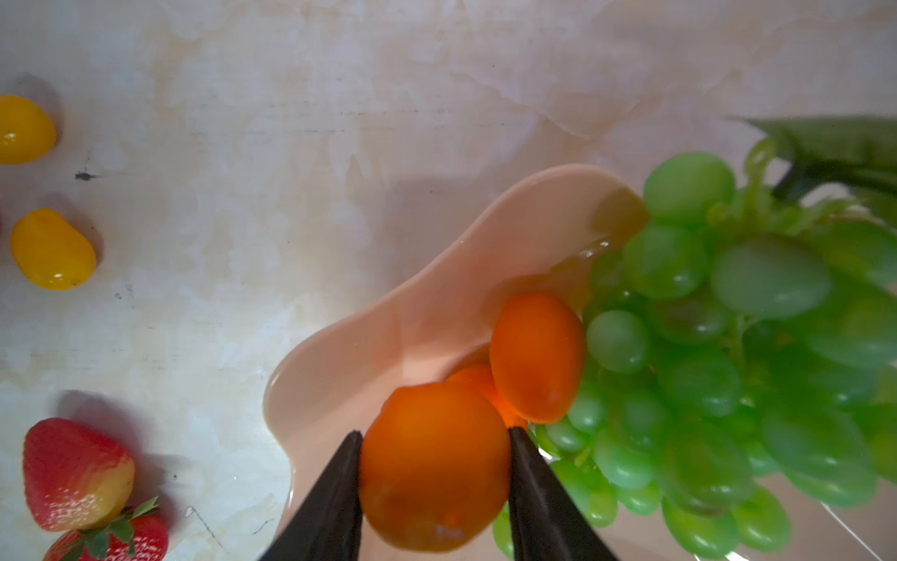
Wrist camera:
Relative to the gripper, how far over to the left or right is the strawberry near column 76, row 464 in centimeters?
left: 18.2
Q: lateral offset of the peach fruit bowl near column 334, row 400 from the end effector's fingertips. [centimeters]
left: 4.1
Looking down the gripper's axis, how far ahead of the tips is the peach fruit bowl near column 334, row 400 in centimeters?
2.6
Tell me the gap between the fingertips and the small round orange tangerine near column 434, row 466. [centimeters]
2.2
